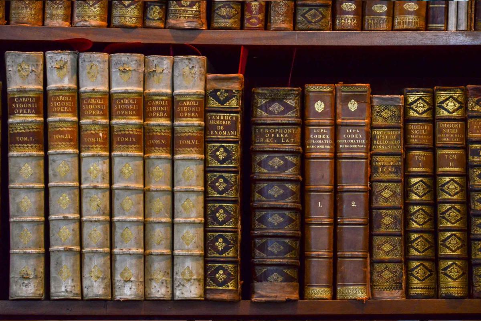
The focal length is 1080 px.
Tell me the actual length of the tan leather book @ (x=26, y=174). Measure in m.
0.40 meters.
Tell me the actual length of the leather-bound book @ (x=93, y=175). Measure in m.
0.40 meters.
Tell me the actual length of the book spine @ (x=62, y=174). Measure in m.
0.40 meters.
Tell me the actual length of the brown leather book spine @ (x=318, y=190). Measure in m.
0.36 meters.
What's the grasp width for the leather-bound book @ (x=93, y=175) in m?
0.05 meters.
